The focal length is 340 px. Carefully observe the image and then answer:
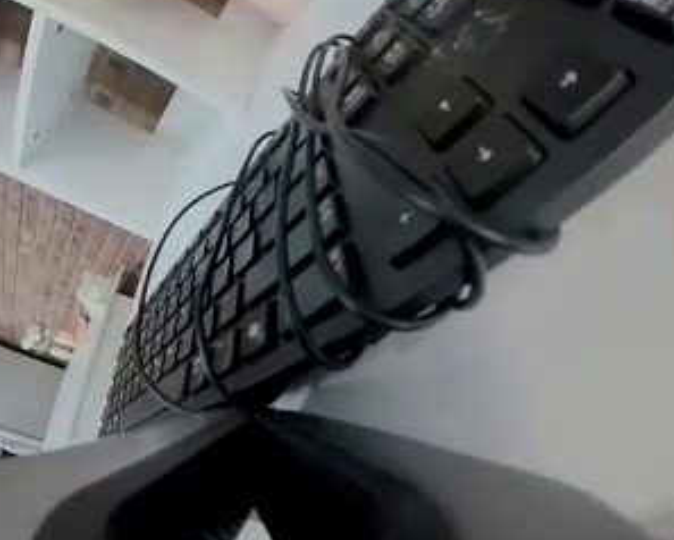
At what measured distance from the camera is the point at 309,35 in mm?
290

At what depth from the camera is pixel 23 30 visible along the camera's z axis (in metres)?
0.386

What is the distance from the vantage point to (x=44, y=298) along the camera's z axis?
1.133 meters

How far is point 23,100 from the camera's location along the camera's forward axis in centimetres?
26.6

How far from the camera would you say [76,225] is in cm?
84.1

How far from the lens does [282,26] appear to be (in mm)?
378

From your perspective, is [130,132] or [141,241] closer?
[130,132]

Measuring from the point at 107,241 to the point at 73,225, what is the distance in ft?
0.390

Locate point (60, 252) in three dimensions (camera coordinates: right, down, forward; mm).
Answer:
(-931, -42, 923)

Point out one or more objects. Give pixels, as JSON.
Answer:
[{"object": "cable", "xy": [373, 225]}]

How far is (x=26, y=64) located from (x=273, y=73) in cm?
28.3

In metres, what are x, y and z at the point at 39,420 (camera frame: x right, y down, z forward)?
(-1.701, 0.966, 1.487)

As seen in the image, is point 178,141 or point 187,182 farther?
point 178,141

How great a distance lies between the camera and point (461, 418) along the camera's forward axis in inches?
3.61

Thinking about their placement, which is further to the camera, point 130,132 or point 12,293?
point 12,293

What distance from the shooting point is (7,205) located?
2.381ft

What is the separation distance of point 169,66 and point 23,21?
49.3 centimetres

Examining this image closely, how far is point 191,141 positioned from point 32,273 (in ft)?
3.437
